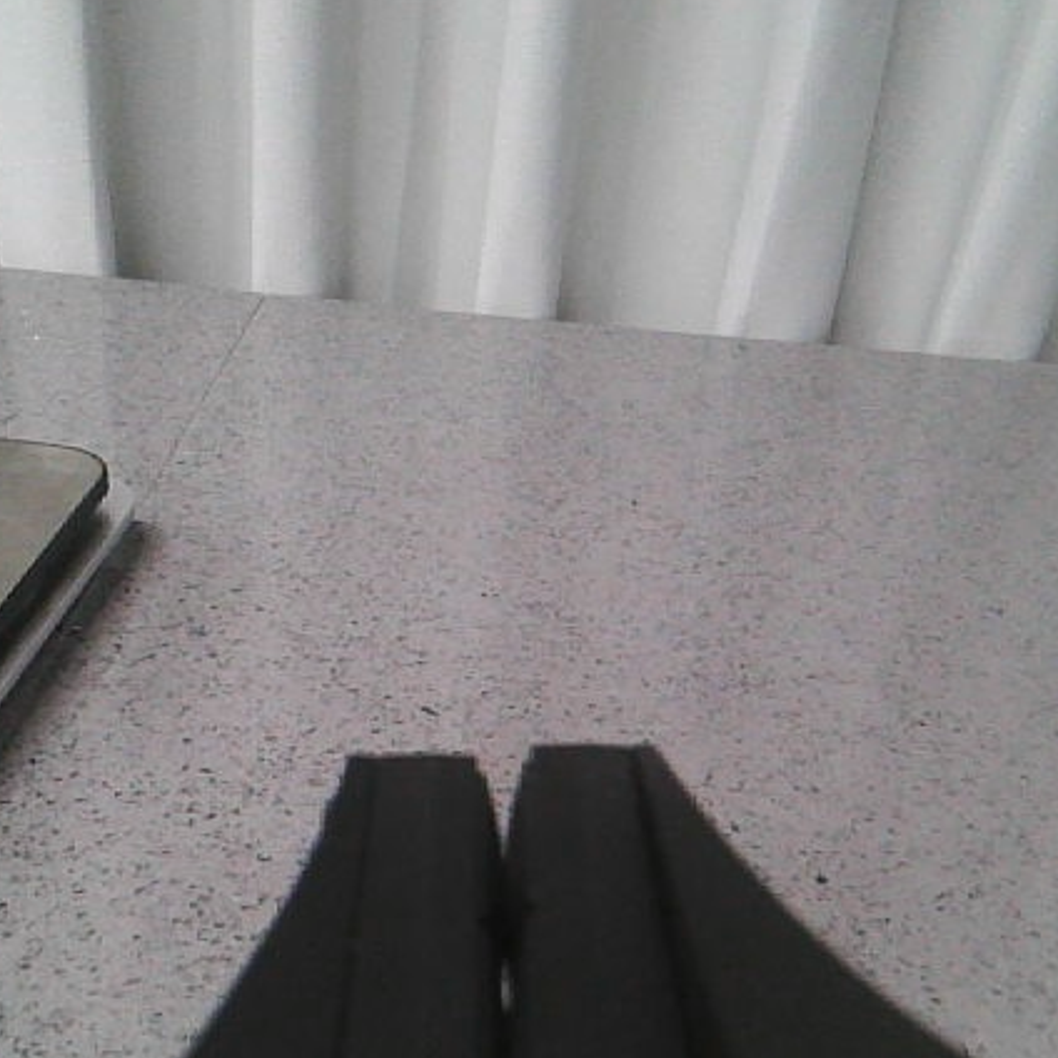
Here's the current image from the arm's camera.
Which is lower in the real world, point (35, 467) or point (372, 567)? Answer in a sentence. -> Point (372, 567) is lower.
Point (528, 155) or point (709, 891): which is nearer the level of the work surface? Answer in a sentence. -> Point (528, 155) is lower.
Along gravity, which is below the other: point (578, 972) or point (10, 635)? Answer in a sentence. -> It's point (10, 635).
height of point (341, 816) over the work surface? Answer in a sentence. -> Its height is 177 mm.
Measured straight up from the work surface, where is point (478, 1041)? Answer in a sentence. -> Its height is 184 mm.
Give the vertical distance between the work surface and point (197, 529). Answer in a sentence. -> It's 0 mm up.
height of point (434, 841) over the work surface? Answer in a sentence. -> It's 179 mm up.
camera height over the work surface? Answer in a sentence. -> It's 247 mm up.
